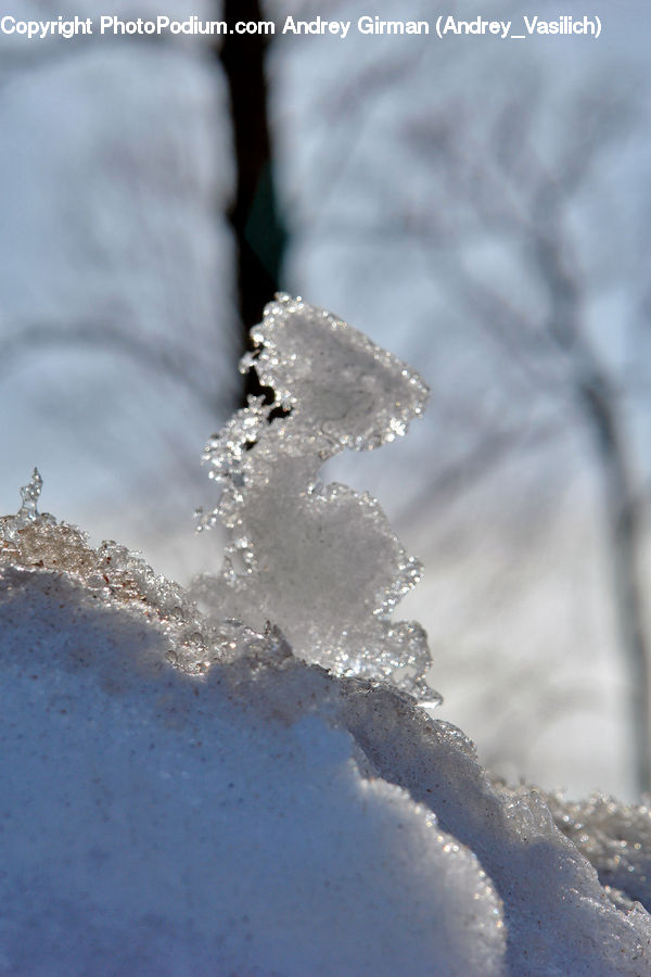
At full length, the ice crystal at column 305, row 517 measures close to 10.0 cm.
